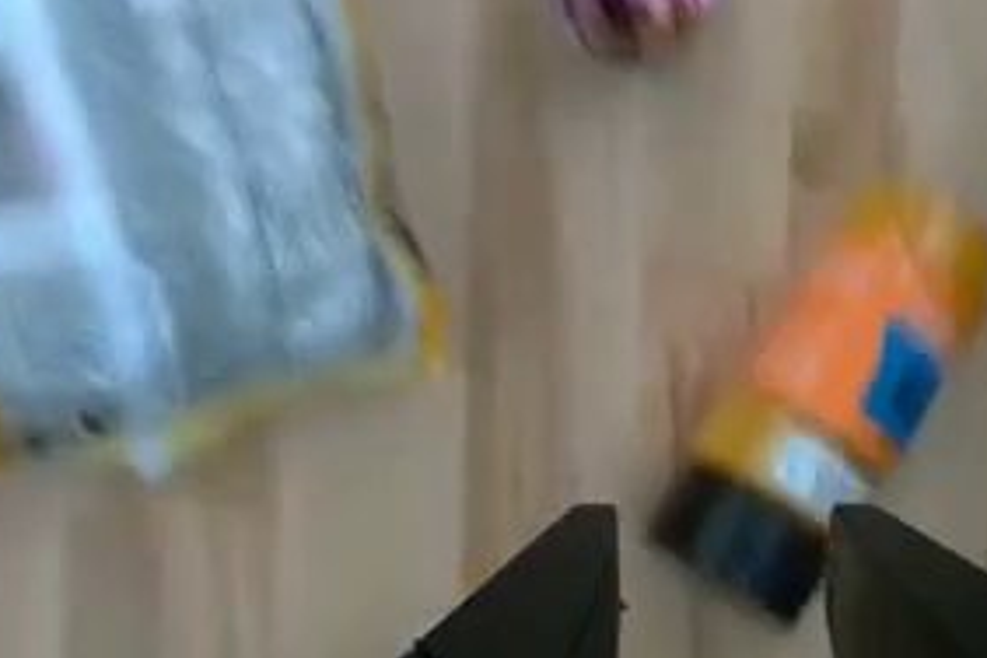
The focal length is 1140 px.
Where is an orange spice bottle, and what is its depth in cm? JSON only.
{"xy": [831, 393], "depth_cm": 26.8}
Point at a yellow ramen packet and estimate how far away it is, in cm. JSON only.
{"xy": [61, 110], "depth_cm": 20.1}
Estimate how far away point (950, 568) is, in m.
0.091
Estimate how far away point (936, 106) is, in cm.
33.0
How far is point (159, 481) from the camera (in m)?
0.247
